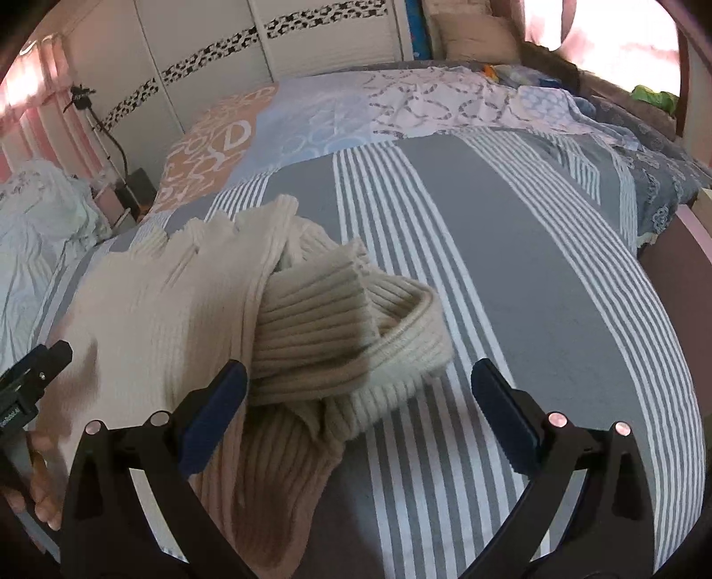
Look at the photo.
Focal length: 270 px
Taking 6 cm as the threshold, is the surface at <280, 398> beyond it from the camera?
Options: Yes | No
Yes

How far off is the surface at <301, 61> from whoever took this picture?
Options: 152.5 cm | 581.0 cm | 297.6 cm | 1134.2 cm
152.5 cm

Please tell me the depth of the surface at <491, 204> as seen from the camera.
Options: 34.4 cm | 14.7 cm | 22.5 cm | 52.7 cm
22.5 cm

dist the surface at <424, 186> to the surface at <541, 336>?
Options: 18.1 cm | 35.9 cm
18.1 cm

